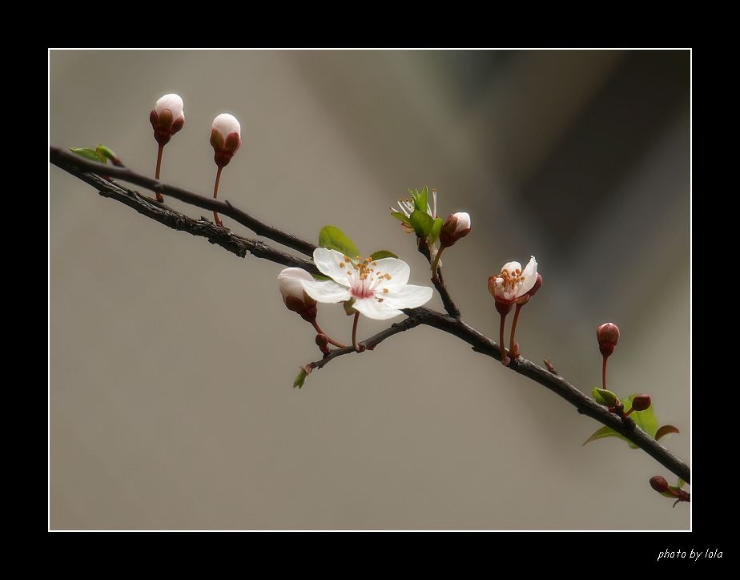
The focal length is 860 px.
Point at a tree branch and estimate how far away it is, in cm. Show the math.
Position in the image: (376, 340)
Edges: (54, 147), (689, 469)
Span in the image = √((689 - 54)² + (469 - 147)²) = 712 px
Real span ≈ 13.3 cm
Distance = focal length · real span / span in the image = 860 · 13.3 / 712 = 16.1 cm
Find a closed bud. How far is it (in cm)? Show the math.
Position in the image: (225, 138)
Edges: (222, 167), (227, 113)
Span in the image = √((227 - 222)² + (167 - 113)²) = 54 px
Real span ≈ 1.1 cm
Distance = focal length · real span / span in the image = 860 · 1.1 / 54 = 17.5 cm
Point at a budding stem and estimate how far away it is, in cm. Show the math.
Position in the image: (216, 195)
Edges: (217, 225), (219, 165)
Span in the image = √((219 - 217)² + (225 - 165)²) = 60 px
Real span ≈ 1.1 cm
Distance = focal length · real span / span in the image = 860 · 1.1 / 60 = 15.8 cm
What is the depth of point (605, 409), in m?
0.181
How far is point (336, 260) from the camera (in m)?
0.164
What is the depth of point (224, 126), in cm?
17.4
